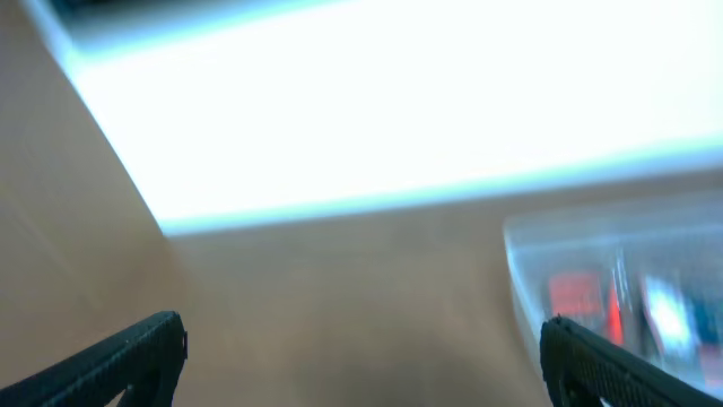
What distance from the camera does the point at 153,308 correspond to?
557 millimetres

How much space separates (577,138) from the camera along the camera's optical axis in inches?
25.10

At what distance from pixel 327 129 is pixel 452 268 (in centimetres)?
32.3

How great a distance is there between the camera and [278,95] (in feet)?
2.027

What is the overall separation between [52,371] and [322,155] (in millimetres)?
630

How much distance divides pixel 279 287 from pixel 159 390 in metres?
0.472

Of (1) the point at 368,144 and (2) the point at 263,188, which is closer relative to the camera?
(1) the point at 368,144

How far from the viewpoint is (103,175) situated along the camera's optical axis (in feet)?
2.187

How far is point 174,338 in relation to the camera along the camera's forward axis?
9.2cm

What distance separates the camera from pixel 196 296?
21.98 inches

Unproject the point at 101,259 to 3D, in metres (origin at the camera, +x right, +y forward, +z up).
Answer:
(-0.473, 0.652, -0.099)

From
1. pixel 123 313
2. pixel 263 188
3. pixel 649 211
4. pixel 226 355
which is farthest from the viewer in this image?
pixel 263 188

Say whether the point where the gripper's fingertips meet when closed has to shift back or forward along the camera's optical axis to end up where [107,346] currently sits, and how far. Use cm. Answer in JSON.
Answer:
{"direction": "back", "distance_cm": 2.4}

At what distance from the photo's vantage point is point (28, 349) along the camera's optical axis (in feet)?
1.748

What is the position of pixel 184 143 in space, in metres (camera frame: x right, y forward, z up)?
(-0.335, 0.680, 0.114)

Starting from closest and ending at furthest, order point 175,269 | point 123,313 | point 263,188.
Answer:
point 123,313 < point 175,269 < point 263,188

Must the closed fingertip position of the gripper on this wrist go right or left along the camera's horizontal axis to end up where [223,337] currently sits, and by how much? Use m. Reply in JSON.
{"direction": "left", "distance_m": 0.188}

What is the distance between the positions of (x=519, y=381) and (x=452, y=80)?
43.8cm

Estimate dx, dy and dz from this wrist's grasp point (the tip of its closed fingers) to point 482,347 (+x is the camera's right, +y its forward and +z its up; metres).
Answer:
(0.134, 0.315, -0.128)

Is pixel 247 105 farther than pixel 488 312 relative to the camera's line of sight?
Yes

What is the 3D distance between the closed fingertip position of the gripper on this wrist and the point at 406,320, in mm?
384

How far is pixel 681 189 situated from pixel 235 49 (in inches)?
28.50

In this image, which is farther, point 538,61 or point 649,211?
point 538,61

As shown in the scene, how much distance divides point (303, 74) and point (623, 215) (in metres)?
0.488

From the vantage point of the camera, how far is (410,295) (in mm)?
488

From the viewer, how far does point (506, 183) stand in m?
0.644

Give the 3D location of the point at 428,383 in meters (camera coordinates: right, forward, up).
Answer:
(0.069, 0.390, -0.192)
